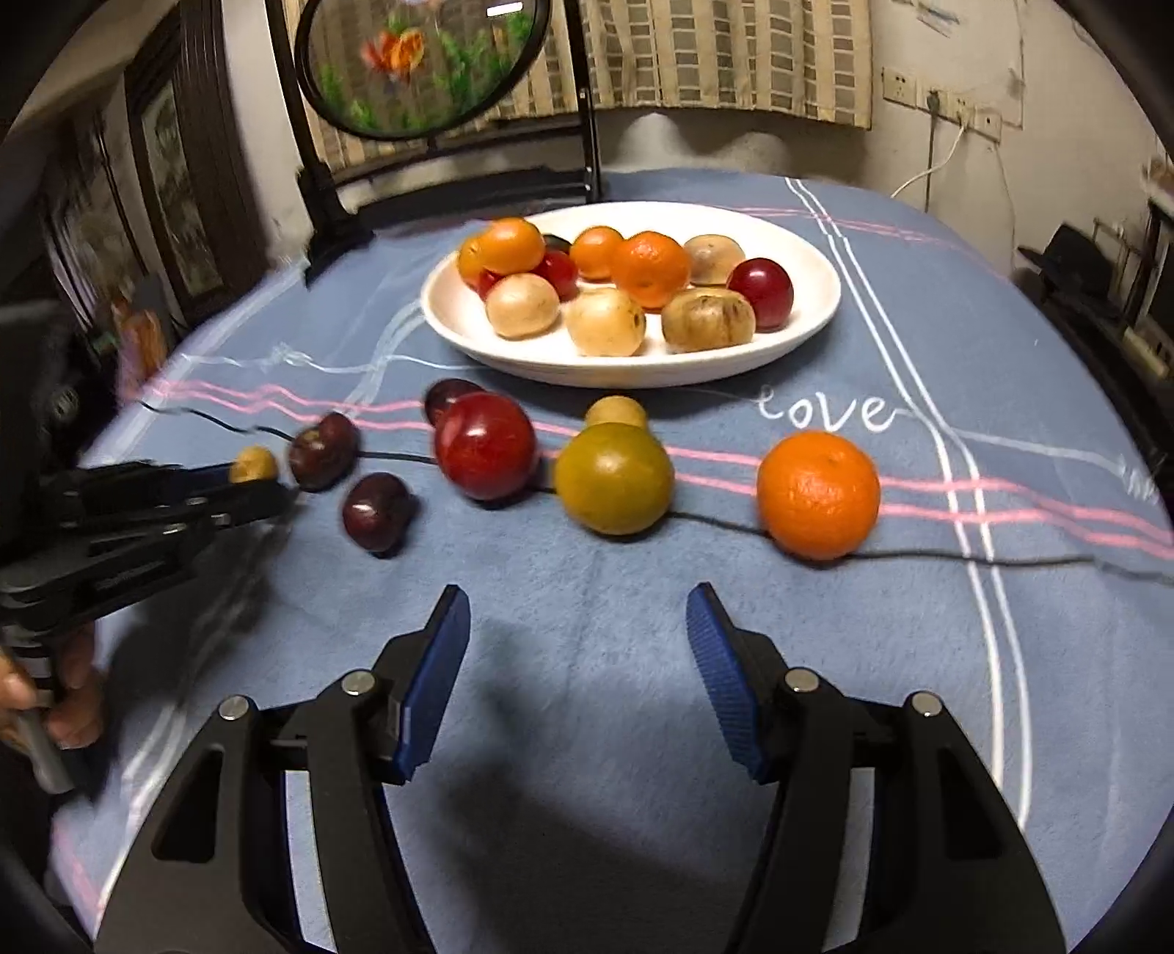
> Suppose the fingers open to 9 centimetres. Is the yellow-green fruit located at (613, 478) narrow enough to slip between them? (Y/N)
Y
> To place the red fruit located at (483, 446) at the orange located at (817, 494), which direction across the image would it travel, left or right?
right
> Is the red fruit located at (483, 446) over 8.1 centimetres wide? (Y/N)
N
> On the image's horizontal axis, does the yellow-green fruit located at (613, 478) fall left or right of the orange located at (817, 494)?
left
